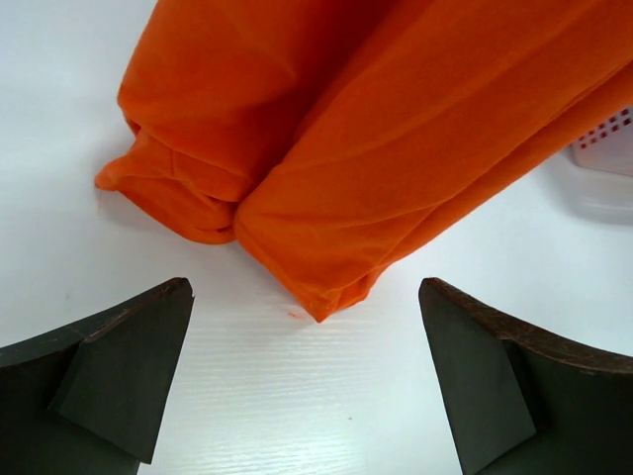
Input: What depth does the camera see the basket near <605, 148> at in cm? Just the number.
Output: 42.2
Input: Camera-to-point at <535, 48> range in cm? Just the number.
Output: 10.2
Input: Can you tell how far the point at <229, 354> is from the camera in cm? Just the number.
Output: 27.4
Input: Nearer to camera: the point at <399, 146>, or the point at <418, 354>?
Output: point at <399, 146>
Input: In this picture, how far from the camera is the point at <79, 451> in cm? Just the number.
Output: 8.1
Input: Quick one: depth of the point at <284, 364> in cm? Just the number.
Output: 28.8
